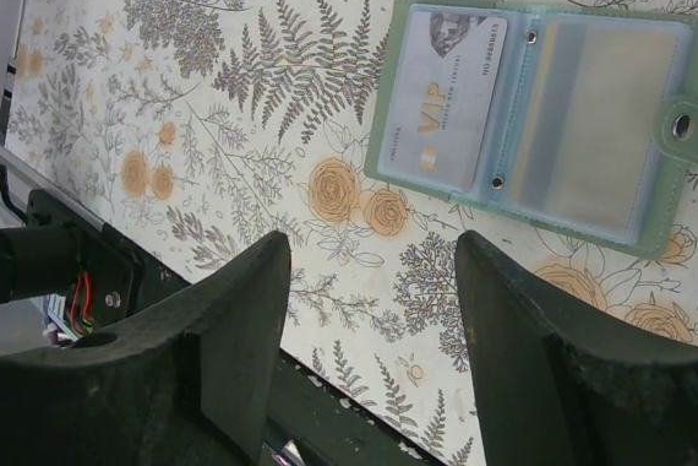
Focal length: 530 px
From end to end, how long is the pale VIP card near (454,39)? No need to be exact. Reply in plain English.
Tip to tip, the pale VIP card near (454,39) measures about 91 mm.
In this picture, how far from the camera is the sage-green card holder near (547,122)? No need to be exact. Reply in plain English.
The depth at the sage-green card holder near (547,122) is 244 mm.
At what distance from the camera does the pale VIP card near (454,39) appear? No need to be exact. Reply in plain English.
The z-distance from the camera to the pale VIP card near (454,39) is 270 mm.
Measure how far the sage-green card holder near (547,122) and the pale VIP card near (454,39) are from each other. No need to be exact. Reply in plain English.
The actual distance between the sage-green card holder near (547,122) and the pale VIP card near (454,39) is close to 65 mm.
